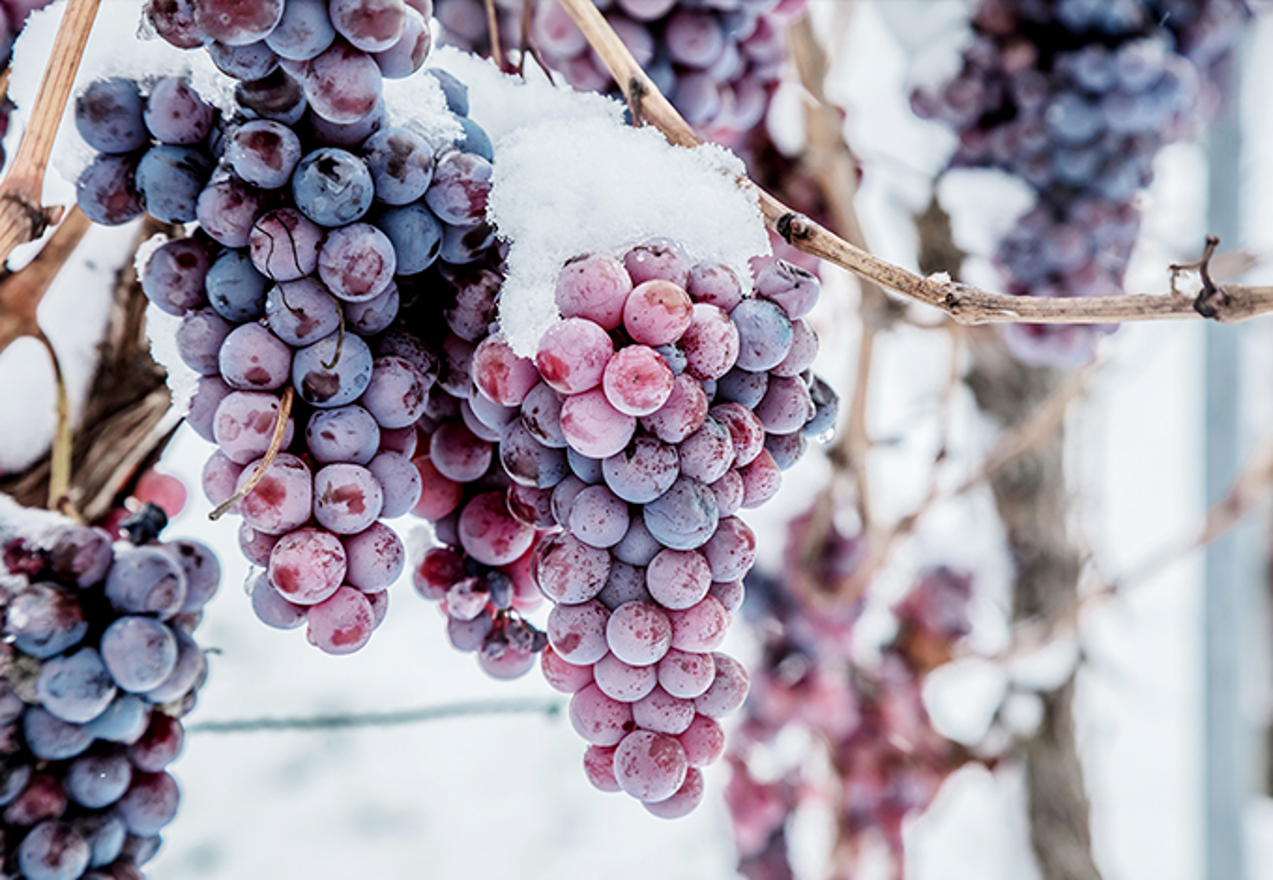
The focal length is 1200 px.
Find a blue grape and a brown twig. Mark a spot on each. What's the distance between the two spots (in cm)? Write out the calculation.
Blue grape: at (332, 186), depth ≈ 20.2 cm
Brown twig: at (263, 461), depth ≈ 20.1 cm
Gap in the image plane ≈ 4.8 cm
Depth gap = 20.2 - 20.1 = 0.1 cm
Total distance = √(gap in the image plane² + depth gap²) = √(4.8² + 0.1²) = 4.8 cm
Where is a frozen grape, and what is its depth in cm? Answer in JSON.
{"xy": [278, 495], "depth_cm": 20.5}
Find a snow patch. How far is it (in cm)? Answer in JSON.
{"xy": [607, 208], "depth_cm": 21.8}
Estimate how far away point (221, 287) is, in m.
0.211
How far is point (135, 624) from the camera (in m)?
0.246
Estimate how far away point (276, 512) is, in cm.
20.5
